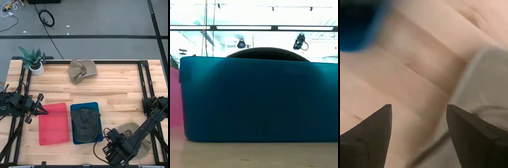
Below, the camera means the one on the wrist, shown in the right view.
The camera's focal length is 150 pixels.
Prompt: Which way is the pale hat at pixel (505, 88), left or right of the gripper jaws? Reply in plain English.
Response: From the hand's current position, the pale hat at pixel (505, 88) is to the right.

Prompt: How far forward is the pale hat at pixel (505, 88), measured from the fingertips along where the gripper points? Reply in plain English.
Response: In the pointing direction, the distance still to close between the jaws and the pale hat at pixel (505, 88) is 3.7 in.

